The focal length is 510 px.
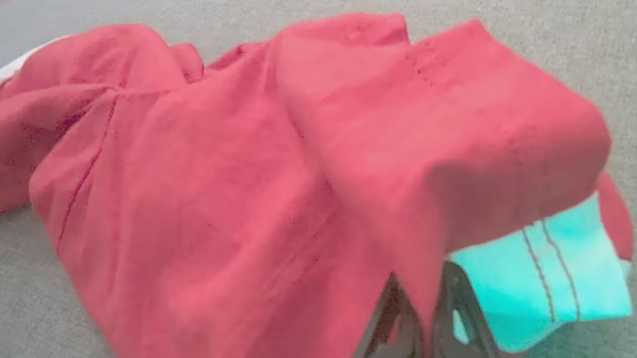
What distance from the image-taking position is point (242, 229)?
15.3 centimetres

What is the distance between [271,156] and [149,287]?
5.3 centimetres

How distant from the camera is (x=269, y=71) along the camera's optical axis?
16.8cm

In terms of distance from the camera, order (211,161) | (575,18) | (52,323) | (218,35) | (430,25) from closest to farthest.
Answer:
1. (211,161)
2. (52,323)
3. (575,18)
4. (430,25)
5. (218,35)

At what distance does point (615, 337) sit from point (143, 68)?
20.5cm

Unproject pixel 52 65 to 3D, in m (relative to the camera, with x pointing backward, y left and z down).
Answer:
(-0.267, 0.120, -0.051)

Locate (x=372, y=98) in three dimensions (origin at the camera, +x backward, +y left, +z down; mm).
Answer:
(-110, -12, -17)

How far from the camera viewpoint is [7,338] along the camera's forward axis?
213 millimetres

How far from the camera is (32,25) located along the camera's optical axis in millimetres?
433

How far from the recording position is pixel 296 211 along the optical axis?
135mm

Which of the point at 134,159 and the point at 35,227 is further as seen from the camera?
the point at 35,227

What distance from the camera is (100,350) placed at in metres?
0.192

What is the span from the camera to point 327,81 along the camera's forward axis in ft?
0.393

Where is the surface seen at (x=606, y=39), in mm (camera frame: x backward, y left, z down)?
(-219, -130, -64)

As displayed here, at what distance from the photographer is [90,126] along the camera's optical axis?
7.92 inches

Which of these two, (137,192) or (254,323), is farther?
(137,192)

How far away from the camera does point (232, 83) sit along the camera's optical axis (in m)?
0.174

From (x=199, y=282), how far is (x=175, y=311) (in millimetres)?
10

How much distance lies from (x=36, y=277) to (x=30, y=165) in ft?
0.151

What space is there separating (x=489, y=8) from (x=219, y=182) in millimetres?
182

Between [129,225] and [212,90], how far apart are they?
0.049 metres

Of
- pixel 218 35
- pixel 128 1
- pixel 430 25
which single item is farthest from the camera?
pixel 128 1

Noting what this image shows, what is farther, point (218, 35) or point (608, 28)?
point (218, 35)
